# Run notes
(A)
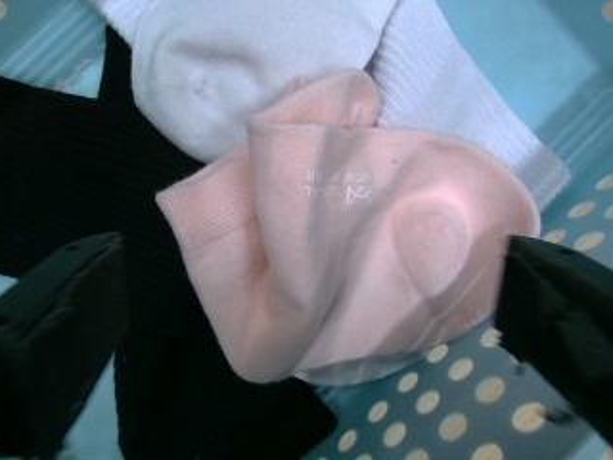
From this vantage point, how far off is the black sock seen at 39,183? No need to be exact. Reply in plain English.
Its depth is about 14 cm.

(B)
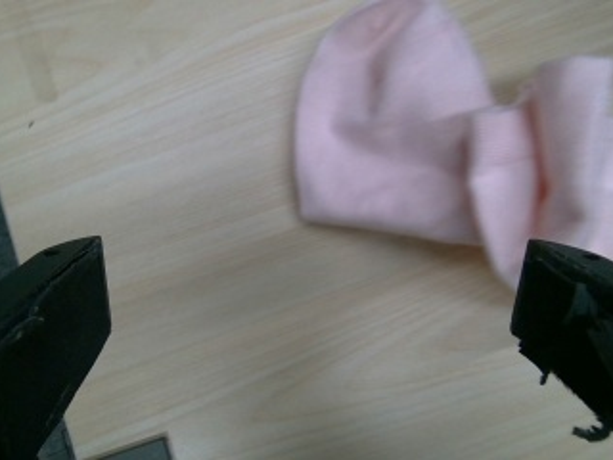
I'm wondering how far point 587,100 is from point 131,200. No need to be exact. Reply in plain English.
The distance is about 17 cm.

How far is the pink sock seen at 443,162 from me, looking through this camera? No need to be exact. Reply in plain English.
Estimated at 16 cm.

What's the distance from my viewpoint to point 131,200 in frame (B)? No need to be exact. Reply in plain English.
18 cm or so.

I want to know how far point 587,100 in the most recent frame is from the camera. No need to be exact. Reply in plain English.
Its depth is about 15 cm.

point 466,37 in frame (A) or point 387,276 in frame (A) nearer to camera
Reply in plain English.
The nearer one is point 387,276 in frame (A).

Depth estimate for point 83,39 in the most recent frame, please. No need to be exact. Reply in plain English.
Roughly 18 cm.

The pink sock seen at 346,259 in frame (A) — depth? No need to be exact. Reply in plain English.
It's about 14 cm away.

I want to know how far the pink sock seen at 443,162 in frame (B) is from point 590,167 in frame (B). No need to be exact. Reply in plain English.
Looks like 5 cm.

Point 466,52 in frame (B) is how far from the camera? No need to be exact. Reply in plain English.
Somewhere near 16 cm.

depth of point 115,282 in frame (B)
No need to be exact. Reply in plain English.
Approximately 17 cm.

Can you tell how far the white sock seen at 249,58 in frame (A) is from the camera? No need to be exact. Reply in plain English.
I'd say 13 cm.

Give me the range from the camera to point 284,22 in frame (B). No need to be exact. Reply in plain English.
I'd estimate 19 cm.

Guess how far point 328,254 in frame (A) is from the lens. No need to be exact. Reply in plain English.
12 cm or so.

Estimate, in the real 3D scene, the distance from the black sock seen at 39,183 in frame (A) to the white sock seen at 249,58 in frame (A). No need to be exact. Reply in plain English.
About 9 cm.

